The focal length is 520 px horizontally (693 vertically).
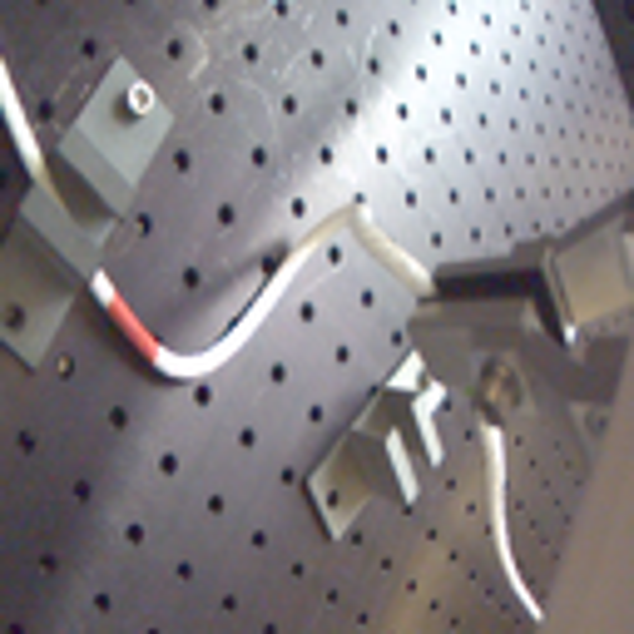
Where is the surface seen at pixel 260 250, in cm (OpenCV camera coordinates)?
(-2.6, -2.2, 21.5)

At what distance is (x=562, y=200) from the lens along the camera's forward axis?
0.36 metres

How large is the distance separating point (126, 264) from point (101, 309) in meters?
0.01

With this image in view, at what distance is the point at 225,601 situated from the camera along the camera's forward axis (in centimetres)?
22.2

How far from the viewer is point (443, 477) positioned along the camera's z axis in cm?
28.5

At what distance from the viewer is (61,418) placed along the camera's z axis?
0.555 ft

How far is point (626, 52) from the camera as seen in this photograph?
0.48 metres

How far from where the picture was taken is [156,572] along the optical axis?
190 millimetres

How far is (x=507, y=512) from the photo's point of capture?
32.4 cm

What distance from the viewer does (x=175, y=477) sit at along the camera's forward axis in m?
0.20

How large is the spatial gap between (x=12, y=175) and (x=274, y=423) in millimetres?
129

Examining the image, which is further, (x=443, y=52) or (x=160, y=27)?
(x=443, y=52)

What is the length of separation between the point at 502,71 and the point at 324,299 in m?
0.18

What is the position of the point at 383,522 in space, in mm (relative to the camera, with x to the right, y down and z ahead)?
(32, 78, 259)

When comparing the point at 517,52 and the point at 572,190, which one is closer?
the point at 517,52

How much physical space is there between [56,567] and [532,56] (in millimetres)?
365

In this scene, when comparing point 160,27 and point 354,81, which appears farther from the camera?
point 354,81
